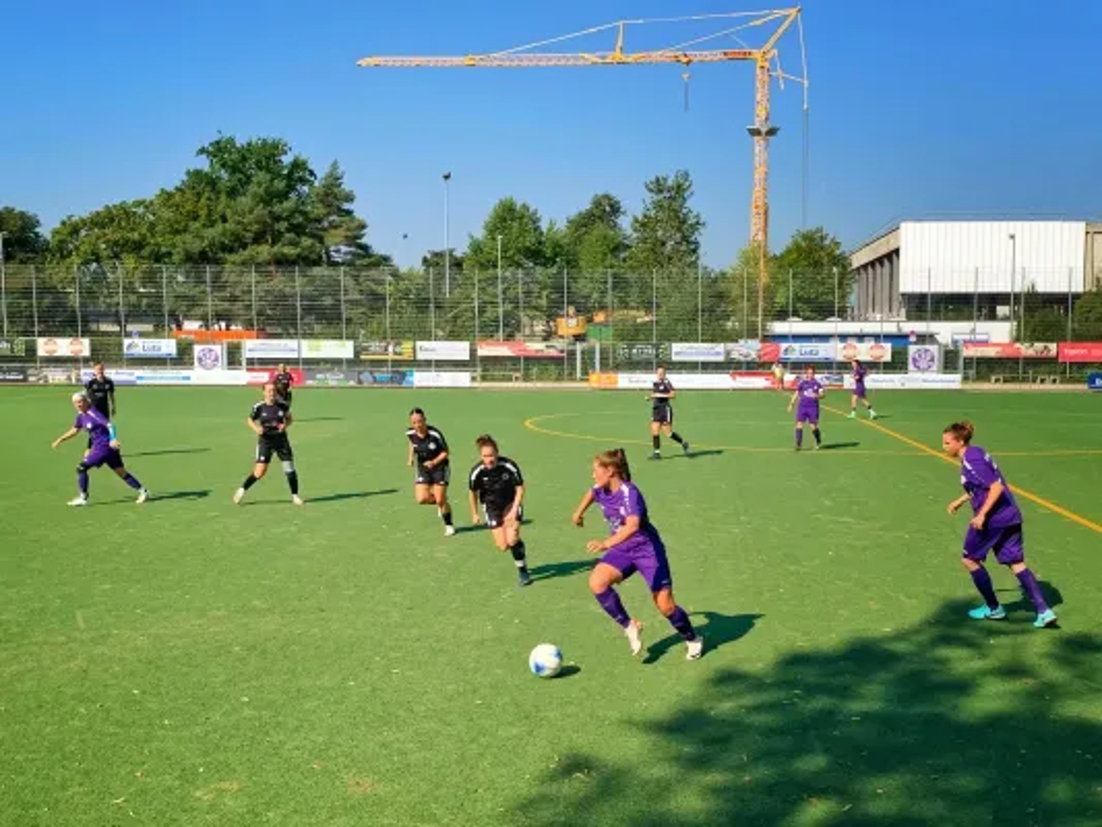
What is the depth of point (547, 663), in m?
7.55
